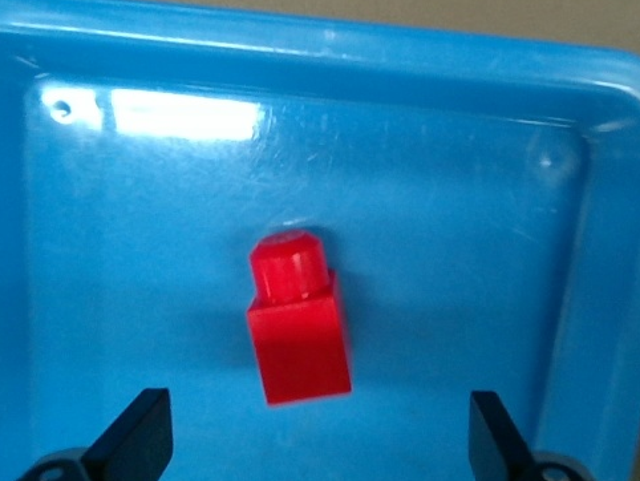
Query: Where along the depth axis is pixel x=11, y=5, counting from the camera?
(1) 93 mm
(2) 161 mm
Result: 2
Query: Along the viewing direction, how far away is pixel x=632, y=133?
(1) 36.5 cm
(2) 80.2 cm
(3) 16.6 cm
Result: 3
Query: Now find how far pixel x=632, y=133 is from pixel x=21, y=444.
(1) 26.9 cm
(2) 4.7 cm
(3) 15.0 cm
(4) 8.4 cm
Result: 1
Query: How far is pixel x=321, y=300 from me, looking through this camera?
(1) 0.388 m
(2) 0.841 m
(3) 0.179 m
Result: 3
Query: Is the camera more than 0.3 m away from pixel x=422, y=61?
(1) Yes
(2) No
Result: 2
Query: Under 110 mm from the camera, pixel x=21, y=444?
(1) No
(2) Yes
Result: 1
